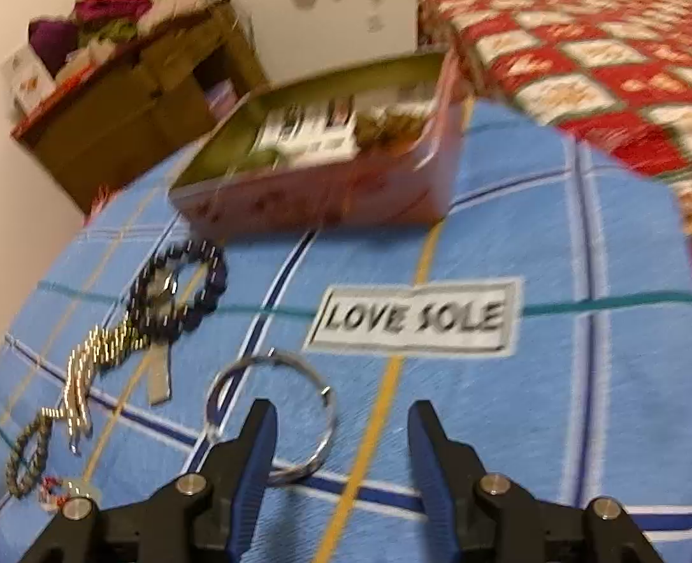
How much larger is the depth of pixel (96,416) than that of pixel (610,247) in metres? Leave out the unit.

0.069

Okay, the tin at (322,195) versus pixel (148,18): which one's closer to the camera?

tin at (322,195)

Looking at this photo, what's the depth of pixel (302,532) in metres? Leave out the unit.

0.120

Work out how far pixel (148,18) is from the tin at (322,195). In metres, please. Leave out the unit.

1.559

In this picture, how far from the camera is pixel (395,273) in metres? Leave out the unit.

0.193

Give the 3D distance separating pixel (116,181) and pixel (594,462). In metres, please. Leave out the unit.

1.476

Compare pixel (594,462) with pixel (116,181): which one is closer to the camera?

pixel (594,462)

